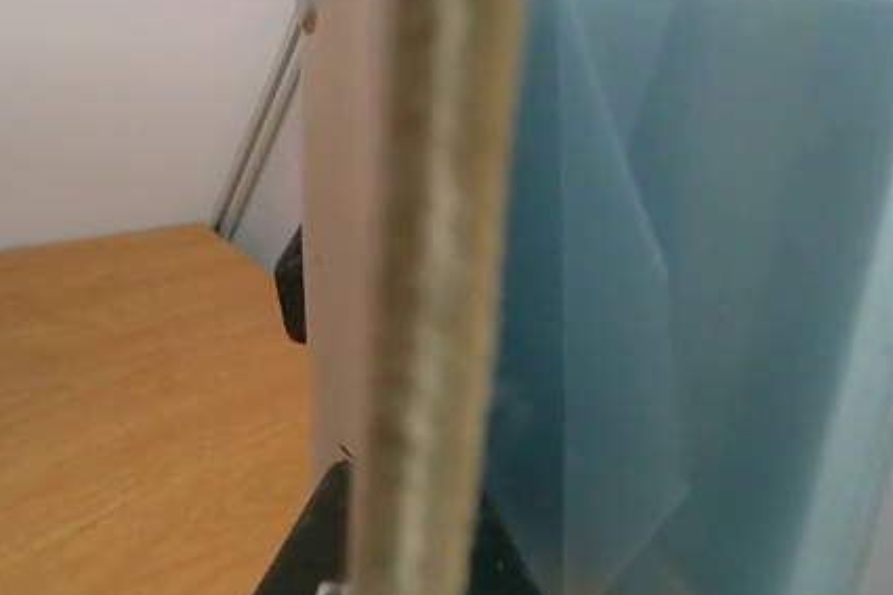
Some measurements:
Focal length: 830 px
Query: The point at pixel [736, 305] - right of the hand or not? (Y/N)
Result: Y.
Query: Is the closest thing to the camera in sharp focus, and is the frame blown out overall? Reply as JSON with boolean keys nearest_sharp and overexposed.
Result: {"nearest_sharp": false, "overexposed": false}
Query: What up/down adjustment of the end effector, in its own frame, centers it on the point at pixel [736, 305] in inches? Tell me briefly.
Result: Around 0.9 inches up, I think.
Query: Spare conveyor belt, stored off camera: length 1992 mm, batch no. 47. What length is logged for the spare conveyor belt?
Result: The spare conveyor belt is logged as 1992 mm long.
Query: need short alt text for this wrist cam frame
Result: Panel edge close up, wood-look surface behind
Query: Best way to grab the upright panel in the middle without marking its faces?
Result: Pinch gently by the edges
